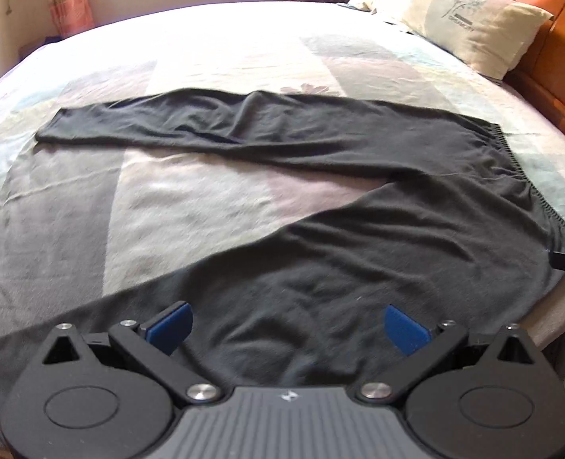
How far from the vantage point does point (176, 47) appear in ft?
1.98

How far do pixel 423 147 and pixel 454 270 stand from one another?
0.19 meters

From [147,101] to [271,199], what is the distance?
29.5 centimetres

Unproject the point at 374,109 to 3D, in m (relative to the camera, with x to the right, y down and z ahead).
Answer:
(0.145, -0.192, 0.426)

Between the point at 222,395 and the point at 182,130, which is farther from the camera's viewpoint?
the point at 182,130

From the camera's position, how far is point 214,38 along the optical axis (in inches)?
25.65

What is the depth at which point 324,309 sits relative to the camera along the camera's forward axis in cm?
22.7

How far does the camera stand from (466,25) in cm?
63.4

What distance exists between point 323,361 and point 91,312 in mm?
196

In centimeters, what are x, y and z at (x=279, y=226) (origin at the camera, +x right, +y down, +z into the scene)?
(-0.3, -0.3, 27.9)

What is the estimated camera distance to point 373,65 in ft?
1.85

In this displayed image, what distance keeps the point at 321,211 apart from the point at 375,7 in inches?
53.86

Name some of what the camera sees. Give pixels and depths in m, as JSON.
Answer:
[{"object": "dark grey knit trousers", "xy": [332, 269], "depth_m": 0.249}]

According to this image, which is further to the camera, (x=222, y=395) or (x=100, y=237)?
(x=100, y=237)

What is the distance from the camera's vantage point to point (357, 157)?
0.34 m

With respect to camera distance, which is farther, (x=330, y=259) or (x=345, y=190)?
(x=345, y=190)

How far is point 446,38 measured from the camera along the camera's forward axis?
739 millimetres

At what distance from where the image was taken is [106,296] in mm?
218
